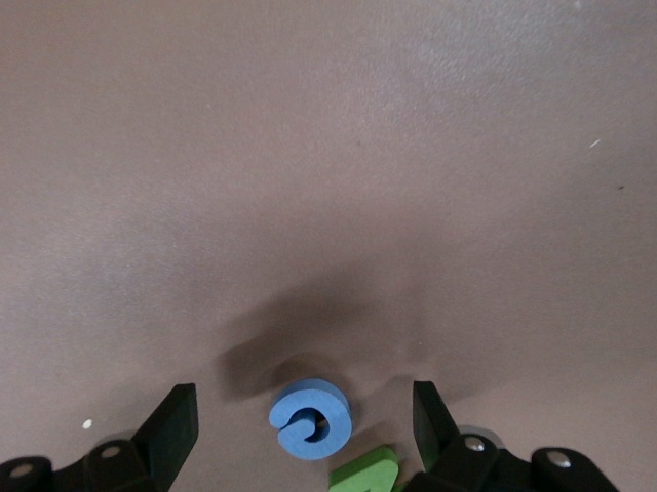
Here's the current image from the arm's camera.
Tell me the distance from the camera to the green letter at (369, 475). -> Maybe 159 mm.
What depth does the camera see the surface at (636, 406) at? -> Maybe 156 mm.
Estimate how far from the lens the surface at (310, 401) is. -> 153 mm from the camera.
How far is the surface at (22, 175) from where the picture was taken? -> That's 149 mm.
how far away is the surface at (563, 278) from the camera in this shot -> Maybe 147 mm.
